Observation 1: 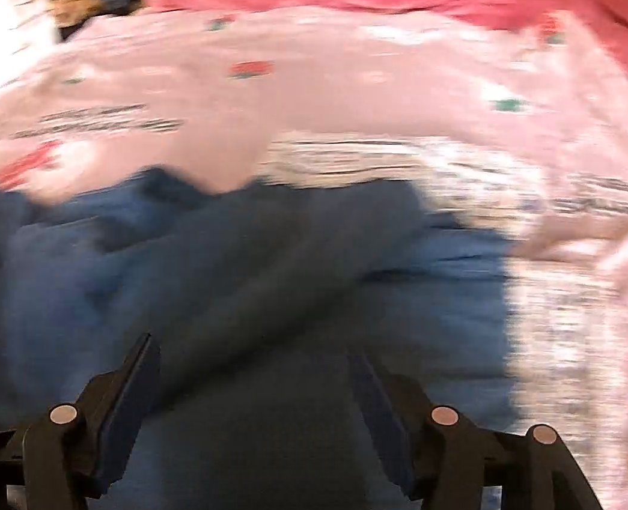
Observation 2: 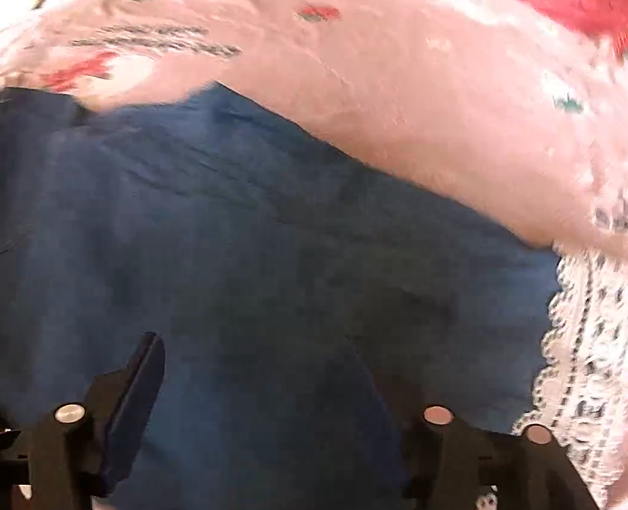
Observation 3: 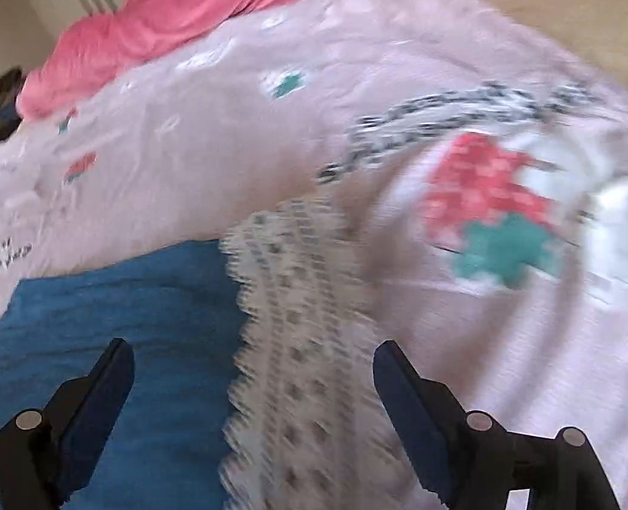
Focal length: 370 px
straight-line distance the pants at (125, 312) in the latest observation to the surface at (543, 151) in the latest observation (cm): 29.1
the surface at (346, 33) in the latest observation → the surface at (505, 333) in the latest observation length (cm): 39.3
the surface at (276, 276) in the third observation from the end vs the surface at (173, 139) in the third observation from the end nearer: surface at (276, 276) in the third observation from the end
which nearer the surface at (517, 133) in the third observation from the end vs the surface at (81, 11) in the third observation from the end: surface at (517, 133) in the third observation from the end
